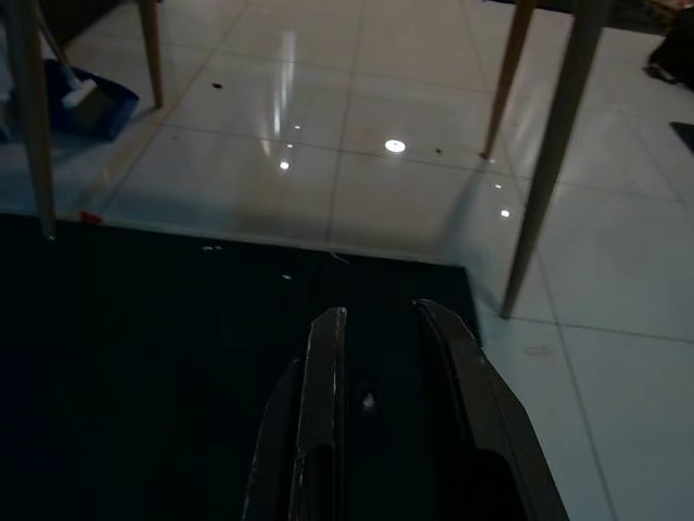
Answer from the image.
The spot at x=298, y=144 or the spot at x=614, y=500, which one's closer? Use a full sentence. The nearer to the camera, of the spot at x=614, y=500 and the spot at x=298, y=144, is the spot at x=614, y=500.
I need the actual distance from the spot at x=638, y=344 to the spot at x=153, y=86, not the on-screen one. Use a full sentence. The spot at x=638, y=344 and the spot at x=153, y=86 sit about 144.2 centimeters from each other.
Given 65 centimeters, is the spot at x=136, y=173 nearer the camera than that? no
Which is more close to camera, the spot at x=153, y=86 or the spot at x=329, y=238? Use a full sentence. Comparing the spot at x=153, y=86 with the spot at x=329, y=238, the nearer to the camera is the spot at x=329, y=238.
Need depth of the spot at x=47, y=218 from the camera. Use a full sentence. Measured from the camera, the spot at x=47, y=218 is 96.4 centimeters away.
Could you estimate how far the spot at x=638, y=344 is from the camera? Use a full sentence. From the lens, the spot at x=638, y=344 is about 98.0 centimeters away.
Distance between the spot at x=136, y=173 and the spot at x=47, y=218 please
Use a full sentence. The straight-line distance between the spot at x=136, y=173 and the spot at x=47, y=218 is 28.3 centimeters.
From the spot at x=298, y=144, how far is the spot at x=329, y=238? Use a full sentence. The direct distance between the spot at x=298, y=144 and the spot at x=329, y=238 works out to 40.2 centimeters.
